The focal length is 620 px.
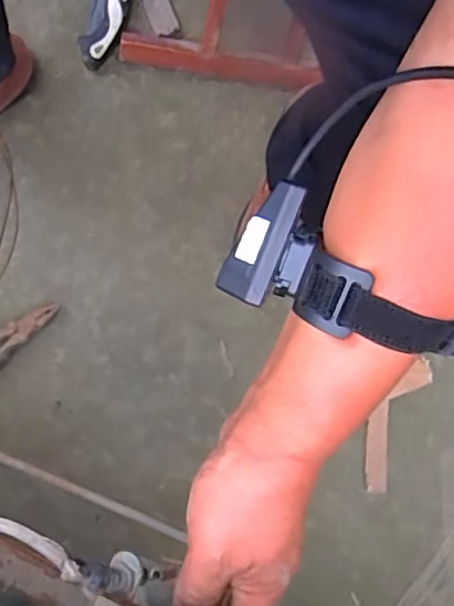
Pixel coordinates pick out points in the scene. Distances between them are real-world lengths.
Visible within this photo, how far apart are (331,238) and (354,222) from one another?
0.057ft

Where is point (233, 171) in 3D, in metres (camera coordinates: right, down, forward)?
(0.004, -0.169, 0.782)

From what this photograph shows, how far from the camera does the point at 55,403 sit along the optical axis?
0.71 m

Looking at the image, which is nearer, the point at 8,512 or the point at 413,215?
the point at 413,215

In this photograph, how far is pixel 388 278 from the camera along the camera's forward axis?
0.977 ft

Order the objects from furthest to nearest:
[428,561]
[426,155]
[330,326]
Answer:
[428,561]
[330,326]
[426,155]

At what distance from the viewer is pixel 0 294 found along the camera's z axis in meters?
0.70

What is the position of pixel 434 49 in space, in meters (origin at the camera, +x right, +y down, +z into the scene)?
(0.089, -0.113, 0.281)

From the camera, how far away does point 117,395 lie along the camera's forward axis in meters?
0.72

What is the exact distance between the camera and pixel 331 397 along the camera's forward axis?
0.32 meters

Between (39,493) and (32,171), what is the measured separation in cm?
38.6

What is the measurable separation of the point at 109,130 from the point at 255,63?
201mm

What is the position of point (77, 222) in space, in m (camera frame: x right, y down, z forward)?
(-0.184, -0.100, 0.728)

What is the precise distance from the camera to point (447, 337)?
319mm

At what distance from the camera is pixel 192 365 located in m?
0.75

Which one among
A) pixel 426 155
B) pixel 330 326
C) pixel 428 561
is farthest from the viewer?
pixel 428 561

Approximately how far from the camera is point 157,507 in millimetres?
723

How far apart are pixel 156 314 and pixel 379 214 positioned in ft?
1.54

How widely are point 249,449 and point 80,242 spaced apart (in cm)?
46.5

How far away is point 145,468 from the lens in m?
0.73

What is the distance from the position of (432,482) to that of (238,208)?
0.41m

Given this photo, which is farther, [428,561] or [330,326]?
[428,561]

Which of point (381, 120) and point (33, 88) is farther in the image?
point (33, 88)
